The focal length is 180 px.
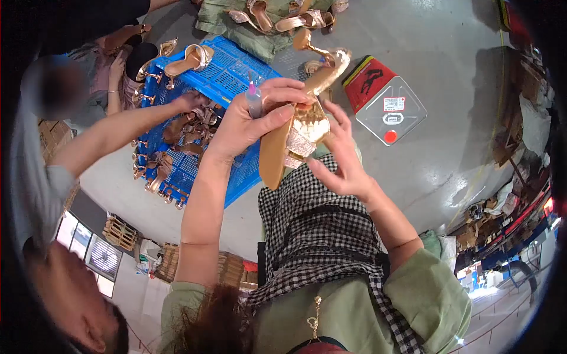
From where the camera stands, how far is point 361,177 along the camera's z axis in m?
0.271

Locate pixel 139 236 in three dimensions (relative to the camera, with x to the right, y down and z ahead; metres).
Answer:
(-6.613, 2.900, 5.616)

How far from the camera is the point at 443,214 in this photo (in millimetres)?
1697

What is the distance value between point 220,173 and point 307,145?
0.134 meters

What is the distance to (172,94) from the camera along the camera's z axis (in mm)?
651

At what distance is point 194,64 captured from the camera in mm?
439

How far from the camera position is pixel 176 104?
0.442 meters

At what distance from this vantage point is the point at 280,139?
0.212 metres

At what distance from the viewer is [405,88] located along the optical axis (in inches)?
19.16

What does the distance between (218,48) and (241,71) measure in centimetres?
16.7

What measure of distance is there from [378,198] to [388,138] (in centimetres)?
48.5

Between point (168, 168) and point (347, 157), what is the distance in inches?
42.50

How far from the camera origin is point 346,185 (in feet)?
0.853

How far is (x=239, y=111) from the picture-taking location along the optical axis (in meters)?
0.205

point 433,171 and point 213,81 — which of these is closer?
point 213,81

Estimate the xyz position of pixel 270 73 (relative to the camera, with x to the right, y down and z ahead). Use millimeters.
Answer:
(-87, -475, 777)

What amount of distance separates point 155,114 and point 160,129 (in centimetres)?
51.1

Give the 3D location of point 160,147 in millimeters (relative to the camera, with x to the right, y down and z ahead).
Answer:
(-840, -157, 965)

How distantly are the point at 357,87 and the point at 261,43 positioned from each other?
482mm
